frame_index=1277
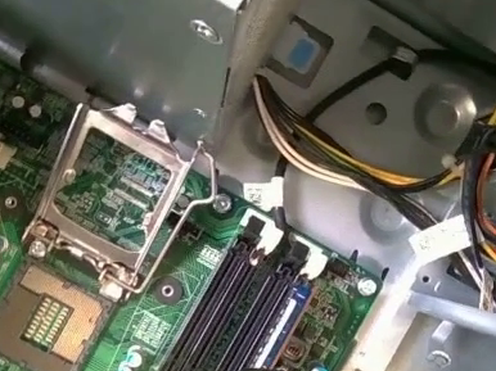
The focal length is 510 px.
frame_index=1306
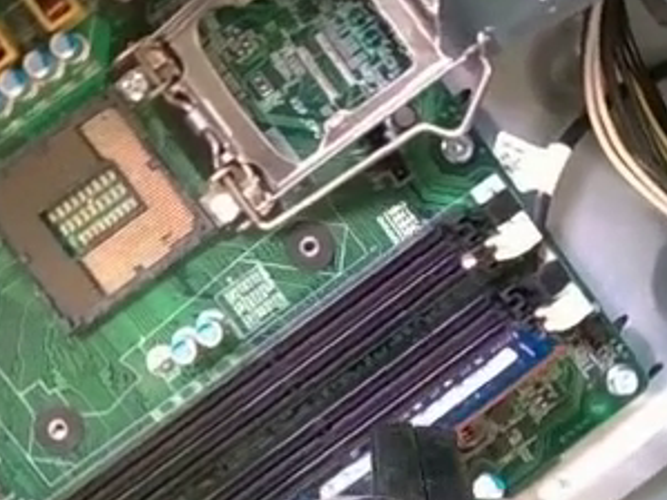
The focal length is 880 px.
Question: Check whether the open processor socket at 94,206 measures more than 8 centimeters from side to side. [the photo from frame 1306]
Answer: No.

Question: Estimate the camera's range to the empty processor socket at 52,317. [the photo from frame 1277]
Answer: Approx. 21.3 centimeters.

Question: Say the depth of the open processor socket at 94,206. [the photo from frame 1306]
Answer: Approx. 21.1 centimeters.

